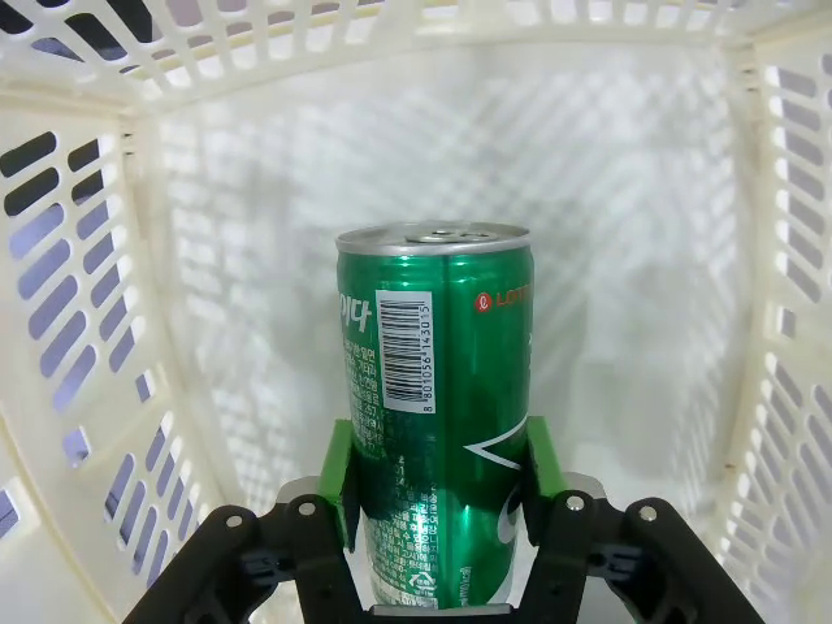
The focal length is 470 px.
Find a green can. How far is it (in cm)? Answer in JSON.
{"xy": [436, 416], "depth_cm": 11.1}
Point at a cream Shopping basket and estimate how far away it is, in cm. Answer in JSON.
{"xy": [196, 248], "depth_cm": 16.1}
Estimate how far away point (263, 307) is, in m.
0.166
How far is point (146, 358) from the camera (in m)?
0.152
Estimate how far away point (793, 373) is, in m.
0.131
